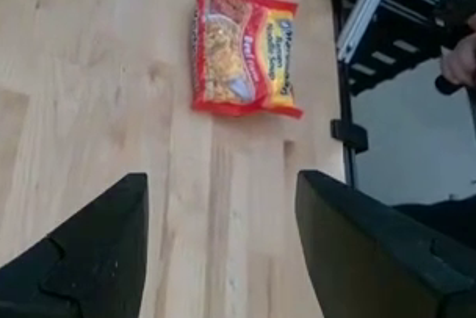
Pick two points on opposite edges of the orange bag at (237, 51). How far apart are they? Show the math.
True span ≈ 10.8 cm
Opposite edges: (193, 51), (290, 51)
Apparent span = 290 − 193 = 97 px
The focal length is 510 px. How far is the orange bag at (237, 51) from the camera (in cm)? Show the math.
Distance from the camera = focal length × true span ÷ apparent span = 510 × 10.8 ÷ 97 = 56.8 cm
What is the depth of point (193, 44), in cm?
55.6
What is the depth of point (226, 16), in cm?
55.2
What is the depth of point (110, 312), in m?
0.072
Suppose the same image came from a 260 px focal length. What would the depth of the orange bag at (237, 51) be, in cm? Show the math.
Distance from the camera = focal length × true span ÷ apparent span = 260 × 10.8 ÷ 97 = 28.9 cm
